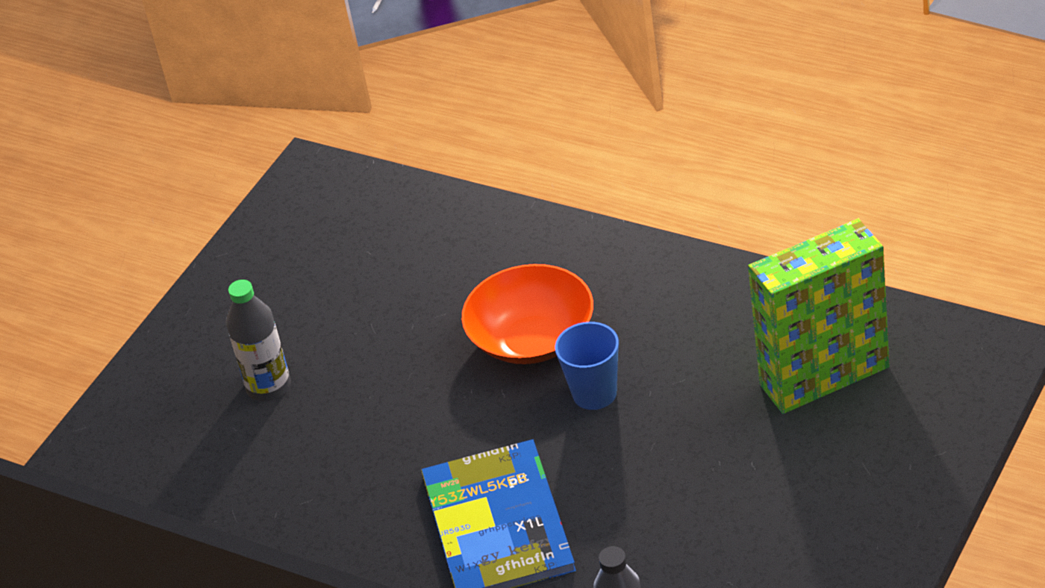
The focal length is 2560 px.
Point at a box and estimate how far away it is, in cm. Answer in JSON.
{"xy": [819, 315], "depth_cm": 313.4}
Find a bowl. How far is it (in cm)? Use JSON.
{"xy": [525, 312], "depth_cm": 340.6}
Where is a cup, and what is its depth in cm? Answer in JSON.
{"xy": [590, 363], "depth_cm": 329.0}
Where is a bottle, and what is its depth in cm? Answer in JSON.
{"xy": [256, 344], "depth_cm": 328.6}
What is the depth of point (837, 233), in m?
3.132
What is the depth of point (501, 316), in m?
3.399
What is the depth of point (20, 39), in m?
5.277
